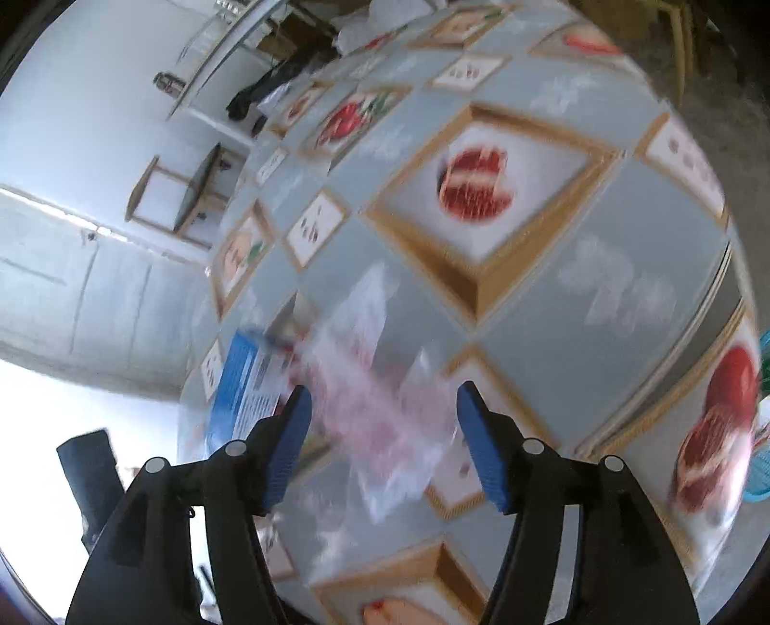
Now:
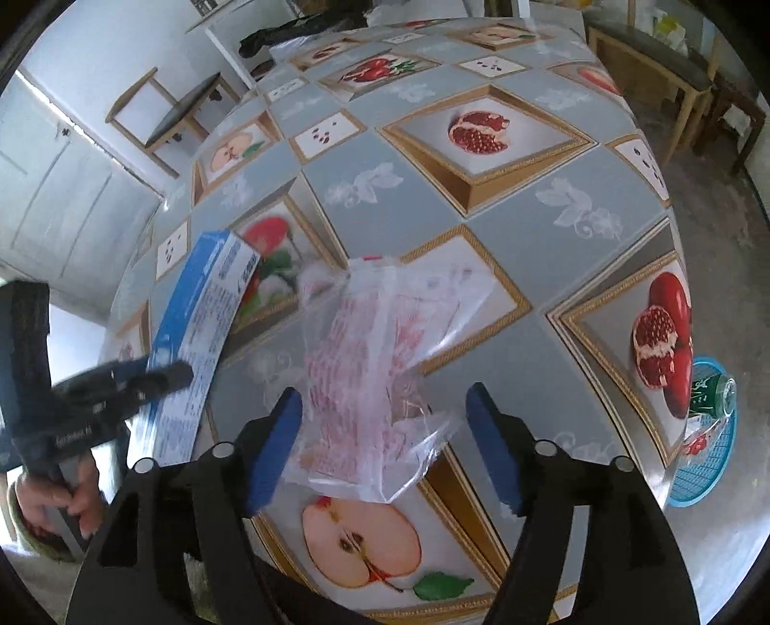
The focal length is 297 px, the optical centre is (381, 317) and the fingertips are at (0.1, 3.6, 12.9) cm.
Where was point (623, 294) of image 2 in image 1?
[674, 407]
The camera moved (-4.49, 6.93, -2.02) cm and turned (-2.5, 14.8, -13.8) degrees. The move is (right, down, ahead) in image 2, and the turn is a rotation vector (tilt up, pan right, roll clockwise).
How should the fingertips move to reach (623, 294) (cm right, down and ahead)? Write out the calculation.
Same point in image 1: (674, 407)
Lens distortion: too large to triangulate
Depth ~ 11.9 cm
Right of the camera ~ 12.9 cm
Down from the camera ~ -1.2 cm
Offset = (right, down, depth) - fingertips = (12.9, -1.2, 11.9) - (0.1, 3.6, 12.9) = (12.8, -4.8, -1.0) cm
Is that point where the fingertips would close? no
